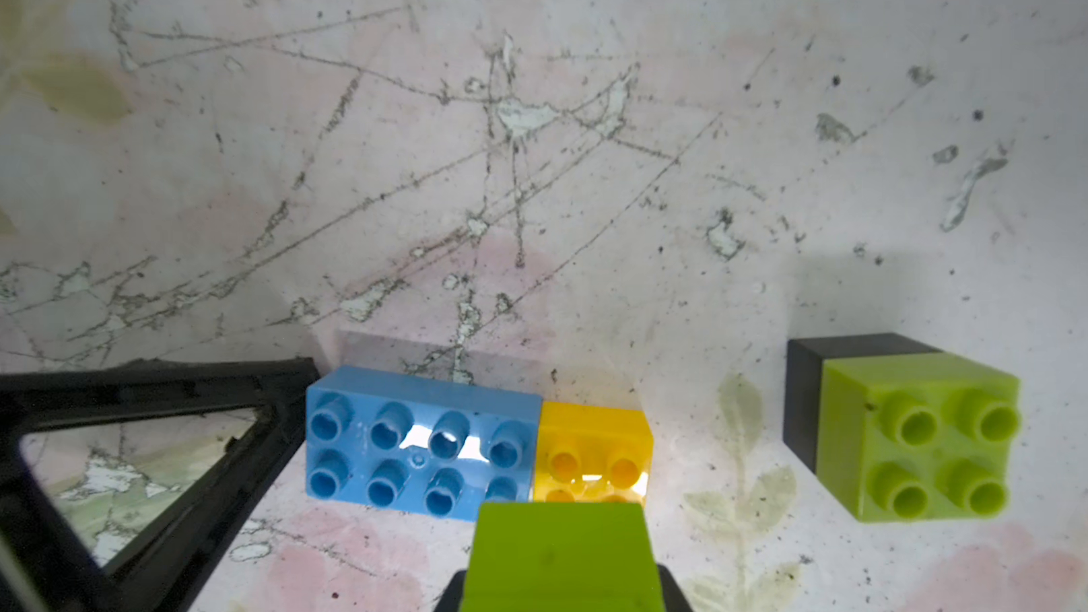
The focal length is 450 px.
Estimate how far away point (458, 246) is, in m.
0.13
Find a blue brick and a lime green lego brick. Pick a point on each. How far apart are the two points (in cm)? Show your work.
Blue brick: pixel (423, 446), depth ≈ 12.3 cm
Lime green lego brick: pixel (917, 429), depth ≈ 9.8 cm
Difference in the image plane ≈ 11.5 cm
Depth difference = 12.3 - 9.8 = 2.5 cm
Straight-line distance = √(difference in the image plane² + depth difference²) = √(11.5² + 2.5²) = 11.8 cm
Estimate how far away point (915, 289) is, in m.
0.13
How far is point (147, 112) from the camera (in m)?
0.13
